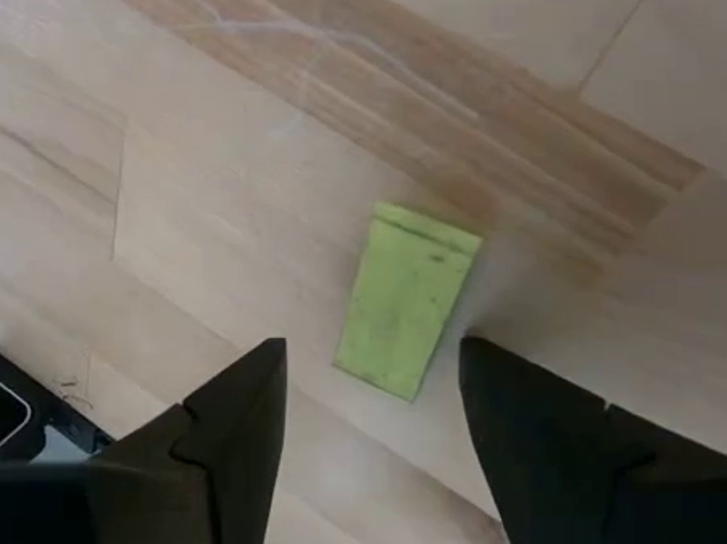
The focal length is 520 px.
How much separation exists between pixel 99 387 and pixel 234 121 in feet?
0.425

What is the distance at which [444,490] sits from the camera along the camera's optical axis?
136mm

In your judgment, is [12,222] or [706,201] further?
[12,222]

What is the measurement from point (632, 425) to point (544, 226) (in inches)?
1.40

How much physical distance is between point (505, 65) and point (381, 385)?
0.076 meters

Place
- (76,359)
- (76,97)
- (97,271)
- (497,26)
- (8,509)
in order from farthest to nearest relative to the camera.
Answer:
(76,359) > (97,271) > (76,97) > (497,26) > (8,509)

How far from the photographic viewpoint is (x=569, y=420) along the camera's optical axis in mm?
70

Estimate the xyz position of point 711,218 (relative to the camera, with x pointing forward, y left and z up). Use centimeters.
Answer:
(8.1, -5.1, 0.8)

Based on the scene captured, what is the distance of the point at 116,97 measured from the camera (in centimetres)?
11.3

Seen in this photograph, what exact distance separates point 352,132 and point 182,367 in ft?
0.319

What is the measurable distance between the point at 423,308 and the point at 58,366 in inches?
6.02

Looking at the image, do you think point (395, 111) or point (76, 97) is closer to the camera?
point (395, 111)

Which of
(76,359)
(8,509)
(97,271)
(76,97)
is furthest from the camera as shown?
(76,359)

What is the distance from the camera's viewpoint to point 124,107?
113mm

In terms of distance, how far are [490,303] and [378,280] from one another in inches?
0.91

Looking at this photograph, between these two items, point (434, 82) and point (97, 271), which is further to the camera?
point (97, 271)

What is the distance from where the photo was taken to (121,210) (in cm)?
13.1

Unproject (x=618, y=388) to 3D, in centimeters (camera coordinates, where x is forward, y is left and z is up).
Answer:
(10.1, -4.7, -2.2)

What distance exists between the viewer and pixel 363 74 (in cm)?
8.9

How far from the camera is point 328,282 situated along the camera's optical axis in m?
0.116

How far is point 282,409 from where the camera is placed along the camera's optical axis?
9.6cm

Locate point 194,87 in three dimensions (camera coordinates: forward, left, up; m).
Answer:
(0.104, 0.035, 0.038)

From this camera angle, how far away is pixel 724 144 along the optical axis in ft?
0.247
